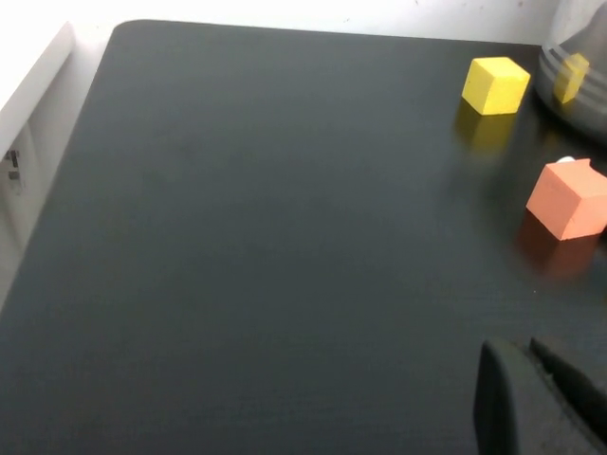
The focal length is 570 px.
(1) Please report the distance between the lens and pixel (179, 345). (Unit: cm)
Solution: Approx. 27.9 centimetres
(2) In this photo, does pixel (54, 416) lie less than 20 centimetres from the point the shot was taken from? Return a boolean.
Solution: False
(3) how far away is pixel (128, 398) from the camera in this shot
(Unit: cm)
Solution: Approx. 25.4 centimetres
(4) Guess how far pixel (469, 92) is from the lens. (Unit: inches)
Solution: Approx. 20.2 inches
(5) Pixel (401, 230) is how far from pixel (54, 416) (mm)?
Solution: Approx. 221 millimetres
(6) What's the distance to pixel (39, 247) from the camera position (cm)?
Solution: Approx. 32.4 centimetres
